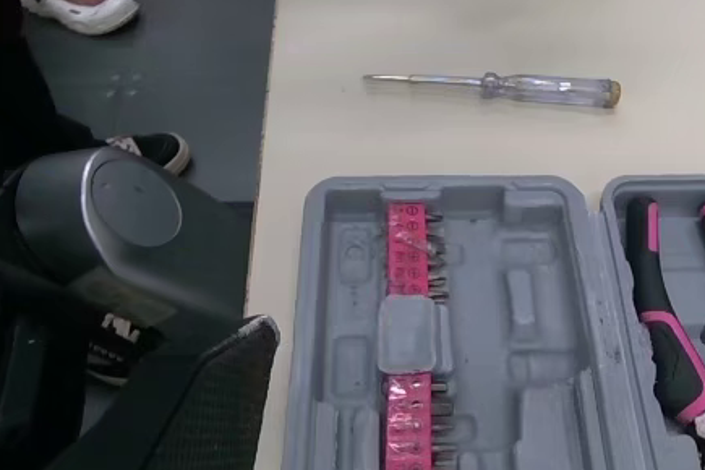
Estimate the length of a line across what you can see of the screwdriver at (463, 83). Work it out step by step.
Real span ≈ 13.4 cm
Edge pixels: (365, 77), (619, 94)
Apparent span = sqrt((619 - 365)^2 + (94 - 77)^2) = 255 px
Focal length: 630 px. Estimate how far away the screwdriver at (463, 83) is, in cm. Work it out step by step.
Depth = focal length * real span / apparent span = 630 * 13.4 / 255 = 33.1 cm
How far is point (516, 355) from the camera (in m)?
0.255
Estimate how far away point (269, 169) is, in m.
0.306
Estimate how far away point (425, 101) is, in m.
0.331
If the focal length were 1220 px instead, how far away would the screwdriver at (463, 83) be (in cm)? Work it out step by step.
Depth = focal length * real span / apparent span = 1220 * 13.4 / 255 = 64.1 cm
